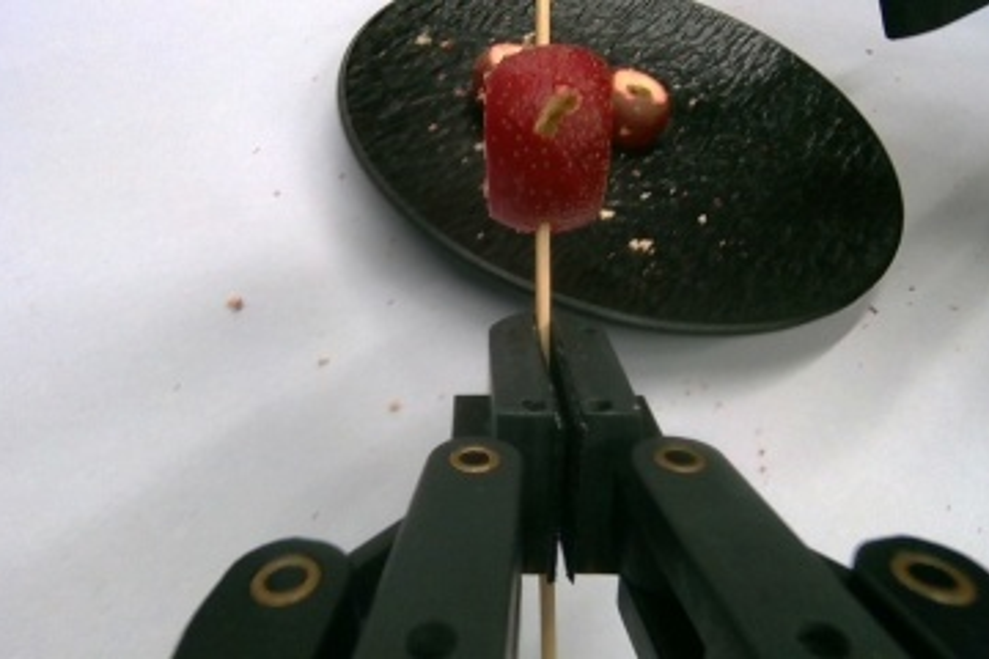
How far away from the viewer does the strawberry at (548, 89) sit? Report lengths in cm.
approx. 8.3 centimetres
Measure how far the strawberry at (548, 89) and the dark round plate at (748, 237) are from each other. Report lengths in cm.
approx. 14.7 centimetres
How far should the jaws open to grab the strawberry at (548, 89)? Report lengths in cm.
approx. 1.8 centimetres
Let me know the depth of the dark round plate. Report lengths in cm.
approx. 20.5 centimetres
